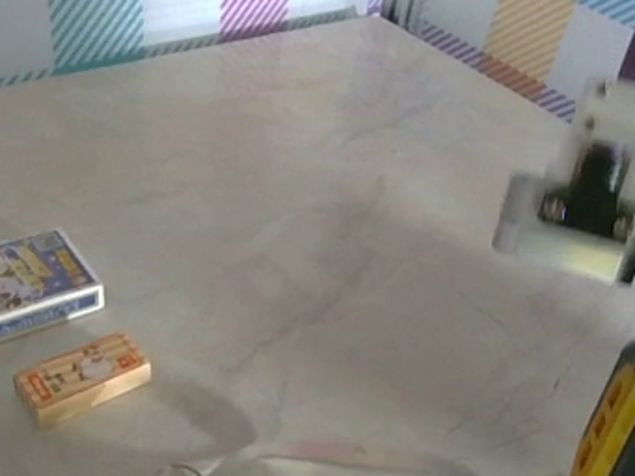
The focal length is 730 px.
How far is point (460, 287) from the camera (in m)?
0.483
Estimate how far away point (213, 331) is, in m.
0.416
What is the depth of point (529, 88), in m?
0.806
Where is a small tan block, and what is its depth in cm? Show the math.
Pixel: (95, 372)
Endpoints: (26, 403), (143, 353)
Apparent size = √((143 - 26)² + (403 - 353)²) = 127 px
Physical size ≈ 6.0 cm
Distance from the camera = focal length · physical size / apparent size = 730 · 6.0 / 127 = 34.5 cm
